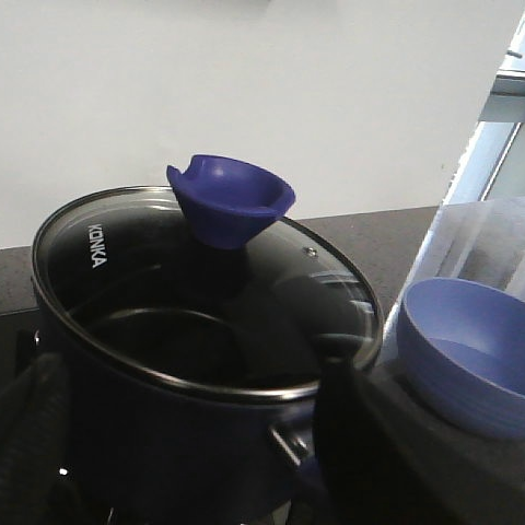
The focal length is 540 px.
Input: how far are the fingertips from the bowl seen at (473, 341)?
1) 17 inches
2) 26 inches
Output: 1
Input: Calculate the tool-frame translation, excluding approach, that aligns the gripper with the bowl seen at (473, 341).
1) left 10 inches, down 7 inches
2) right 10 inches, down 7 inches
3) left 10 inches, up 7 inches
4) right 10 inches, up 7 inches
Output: 2
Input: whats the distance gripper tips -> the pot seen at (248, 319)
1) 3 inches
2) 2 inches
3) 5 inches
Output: 3
